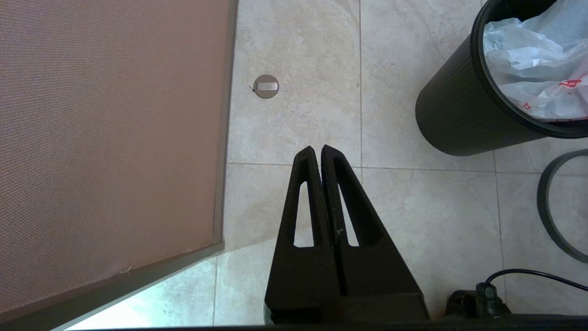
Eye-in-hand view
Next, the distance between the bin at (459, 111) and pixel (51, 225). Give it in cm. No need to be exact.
57cm.
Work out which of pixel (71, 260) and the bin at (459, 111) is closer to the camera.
Pixel (71, 260).
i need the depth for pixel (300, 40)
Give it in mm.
748mm.
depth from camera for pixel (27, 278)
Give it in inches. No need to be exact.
8in.
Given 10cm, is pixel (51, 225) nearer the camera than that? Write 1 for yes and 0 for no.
0
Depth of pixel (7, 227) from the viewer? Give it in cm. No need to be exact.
19cm.
